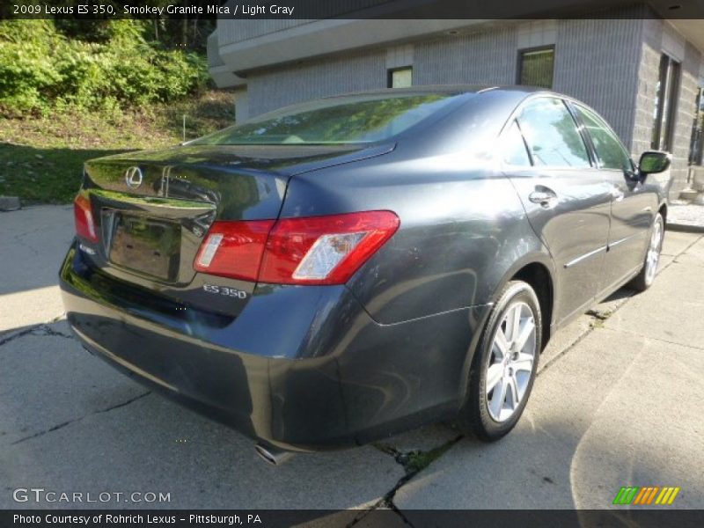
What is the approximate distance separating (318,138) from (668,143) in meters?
9.90

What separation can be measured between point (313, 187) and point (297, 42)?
1109cm

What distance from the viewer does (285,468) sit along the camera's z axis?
2209 mm

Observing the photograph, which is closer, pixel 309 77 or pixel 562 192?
pixel 562 192

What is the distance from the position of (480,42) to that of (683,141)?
4.78 meters

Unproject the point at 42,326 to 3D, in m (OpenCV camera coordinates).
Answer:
(-2.10, 0.43, 3.65)

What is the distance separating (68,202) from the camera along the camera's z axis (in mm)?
9008

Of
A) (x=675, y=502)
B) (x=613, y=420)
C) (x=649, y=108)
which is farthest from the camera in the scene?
(x=649, y=108)

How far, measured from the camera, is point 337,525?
1.90 meters

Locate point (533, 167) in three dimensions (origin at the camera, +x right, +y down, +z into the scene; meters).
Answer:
(0.84, -0.45, 2.49)

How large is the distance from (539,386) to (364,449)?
1.11 m

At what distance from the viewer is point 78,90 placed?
16.9 m

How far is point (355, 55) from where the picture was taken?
11.3 m

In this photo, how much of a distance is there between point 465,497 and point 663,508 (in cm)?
73

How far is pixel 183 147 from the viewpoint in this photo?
8.11 ft

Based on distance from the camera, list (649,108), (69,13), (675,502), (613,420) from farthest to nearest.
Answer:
(69,13)
(649,108)
(613,420)
(675,502)

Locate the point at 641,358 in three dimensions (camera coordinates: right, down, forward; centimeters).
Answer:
(176, 57, 327)

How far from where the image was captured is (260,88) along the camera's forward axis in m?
14.3

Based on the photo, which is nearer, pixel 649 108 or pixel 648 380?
pixel 648 380

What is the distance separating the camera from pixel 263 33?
41.4 feet

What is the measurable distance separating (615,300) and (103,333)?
3889 millimetres

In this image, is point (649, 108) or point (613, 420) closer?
point (613, 420)

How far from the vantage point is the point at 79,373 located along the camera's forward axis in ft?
9.76
